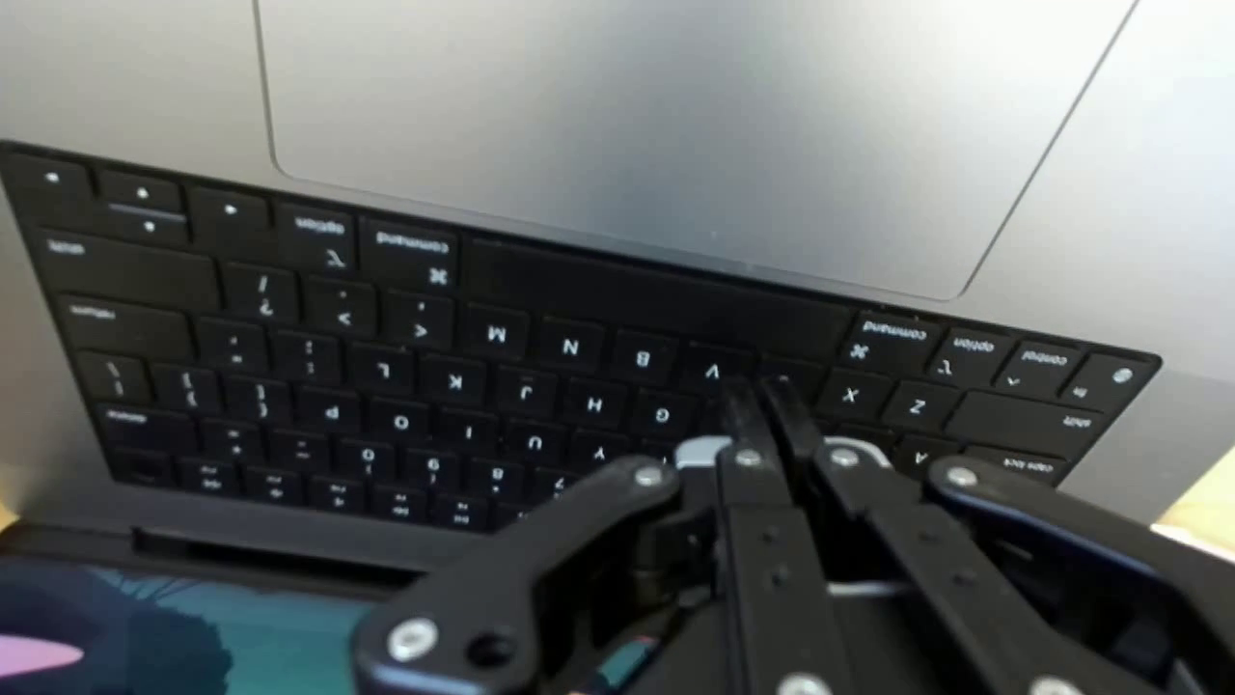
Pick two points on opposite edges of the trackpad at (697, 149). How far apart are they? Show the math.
Physical size ≈ 16.2 cm
Edges: (274, 149), (1044, 149)
Size in the image = 1044 − 274 = 770 px
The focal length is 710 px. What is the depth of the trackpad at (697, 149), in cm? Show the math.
Depth = focal length × physical size / size in the image = 710 × 16.2 / 770 = 14.9 cm
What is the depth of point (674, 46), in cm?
13.7
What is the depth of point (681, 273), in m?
0.168
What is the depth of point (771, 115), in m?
0.145
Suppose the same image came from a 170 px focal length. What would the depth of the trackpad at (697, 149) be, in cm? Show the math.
Depth = focal length × physical size / size in the image = 170 × 16.2 / 770 = 3.6 cm
